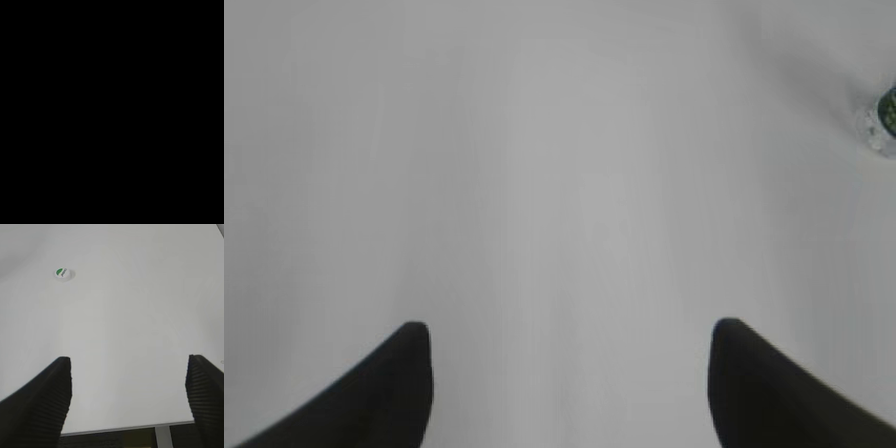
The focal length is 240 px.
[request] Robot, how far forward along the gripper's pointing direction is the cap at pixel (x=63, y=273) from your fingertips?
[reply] 34.0 cm forward.
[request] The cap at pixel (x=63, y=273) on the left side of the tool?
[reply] yep
